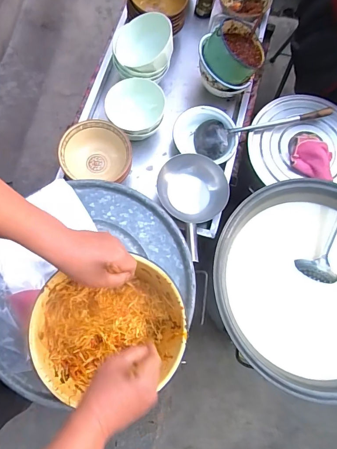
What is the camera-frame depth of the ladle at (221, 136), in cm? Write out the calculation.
Opposite edges: (197, 127), (332, 113)
Real size parallel to the image plane: about 41.5 cm
Size in the image = sqrt((332 - 197)^2 + (127 - 113)^2) = 136 px
Focal length: about 320 px
Depth = focal length * real size / size in the image = 320 * 41.5 / 136 = 97.6 cm
